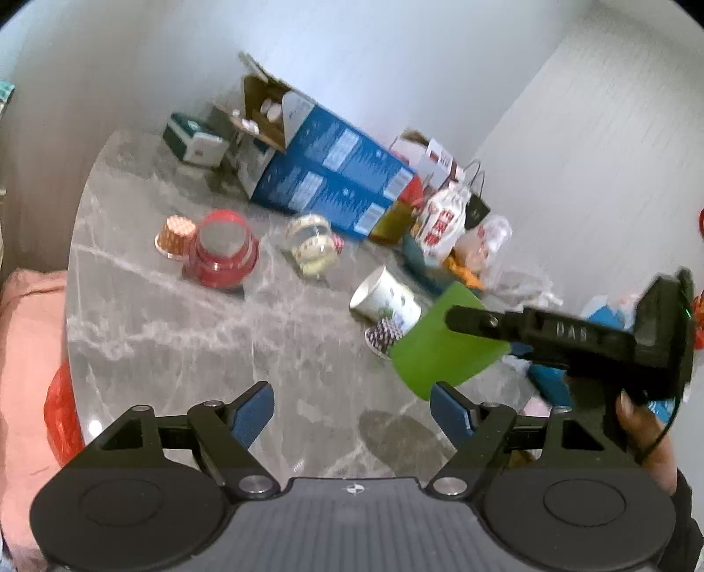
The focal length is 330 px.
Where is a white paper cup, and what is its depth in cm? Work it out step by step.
Pixel: (387, 299)
Edge pixels: (372, 321), (404, 285)
Apparent size = sqrt((404 - 372)^2 + (321 - 285)^2) = 48 px
True size ≈ 6.7 cm
Distance = focal length * true size / apparent size = 330 * 6.7 / 48 = 46.1 cm
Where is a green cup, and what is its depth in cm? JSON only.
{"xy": [440, 352], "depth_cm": 23.1}
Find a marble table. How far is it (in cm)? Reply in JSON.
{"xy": [198, 352], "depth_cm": 24.3}
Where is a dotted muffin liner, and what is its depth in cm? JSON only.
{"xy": [383, 334], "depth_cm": 40.5}
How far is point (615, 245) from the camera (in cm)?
81.6
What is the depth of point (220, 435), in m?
0.08
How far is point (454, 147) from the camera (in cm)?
107.9
